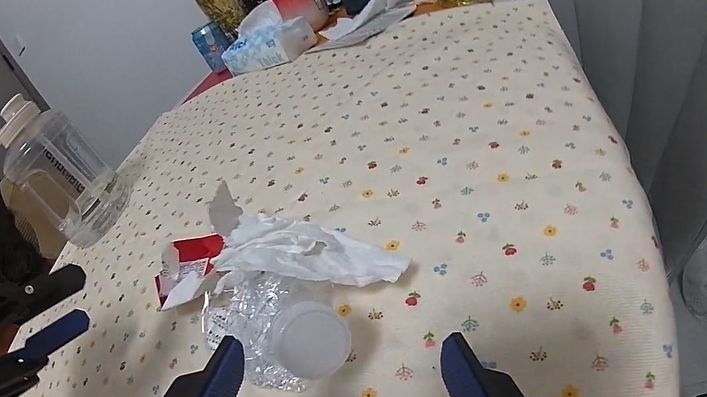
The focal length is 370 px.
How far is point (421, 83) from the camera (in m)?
0.319
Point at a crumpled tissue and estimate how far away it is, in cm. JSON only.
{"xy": [316, 250], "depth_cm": 20.4}
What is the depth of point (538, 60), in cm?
27.7
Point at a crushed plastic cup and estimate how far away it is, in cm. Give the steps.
Position in the image: (292, 336)
Edges: (276, 317), (343, 362)
Apparent size = √((343 − 276)² + (362 − 317)²) = 81 px
Actual size ≈ 3.3 cm
Depth = focal length × actual size ÷ apparent size = 370 × 3.3 ÷ 81 = 15.1 cm
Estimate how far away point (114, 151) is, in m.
1.457
